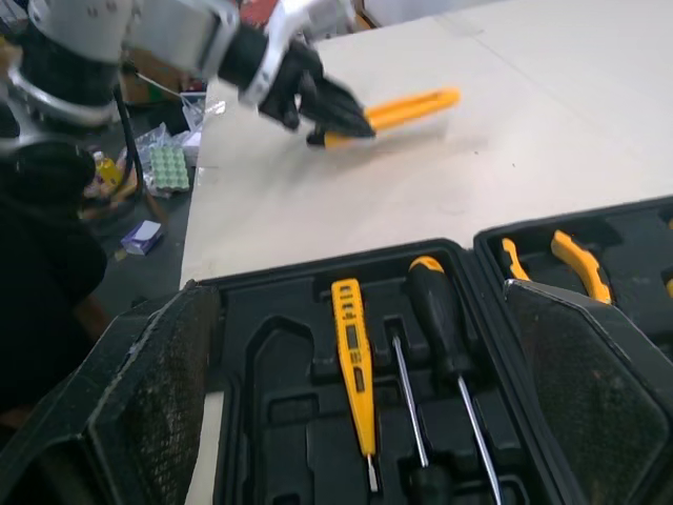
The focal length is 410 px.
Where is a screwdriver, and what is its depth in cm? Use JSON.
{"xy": [347, 299], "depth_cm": 25.5}
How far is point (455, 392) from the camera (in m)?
0.210
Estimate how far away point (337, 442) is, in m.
0.200
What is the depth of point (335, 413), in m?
0.211
